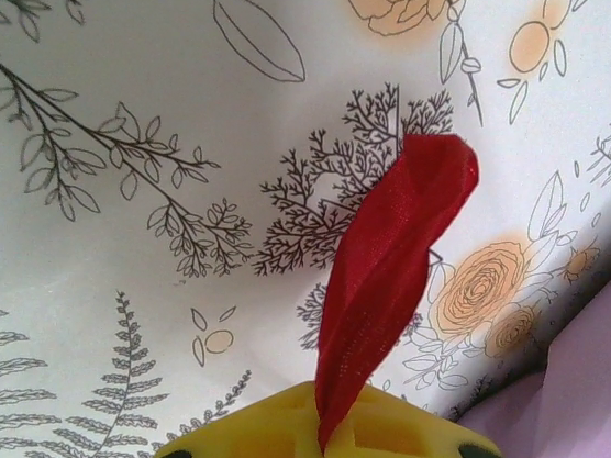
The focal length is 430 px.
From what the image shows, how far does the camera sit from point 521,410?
0.531 feet

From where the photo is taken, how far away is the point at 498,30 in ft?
0.309

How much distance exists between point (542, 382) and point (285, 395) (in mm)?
131

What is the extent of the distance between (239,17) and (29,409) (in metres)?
0.090

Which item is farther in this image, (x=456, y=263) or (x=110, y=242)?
(x=456, y=263)

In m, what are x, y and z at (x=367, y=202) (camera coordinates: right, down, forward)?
(0.014, -0.006, 0.096)

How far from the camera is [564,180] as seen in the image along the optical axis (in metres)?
0.134

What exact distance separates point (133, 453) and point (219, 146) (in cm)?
8.5

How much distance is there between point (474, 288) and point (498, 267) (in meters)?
0.011

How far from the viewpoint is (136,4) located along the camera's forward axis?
0.064m

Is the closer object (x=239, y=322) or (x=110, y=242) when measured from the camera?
(x=110, y=242)

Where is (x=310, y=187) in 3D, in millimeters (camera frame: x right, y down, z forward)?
(1, -9, 94)

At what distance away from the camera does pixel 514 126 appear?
0.112 metres

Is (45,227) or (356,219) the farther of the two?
(356,219)

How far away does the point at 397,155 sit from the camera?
10.0 cm

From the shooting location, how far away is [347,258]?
0.287 ft

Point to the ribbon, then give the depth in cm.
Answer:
(395, 243), 7.8 cm

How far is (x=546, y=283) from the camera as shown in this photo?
0.536ft
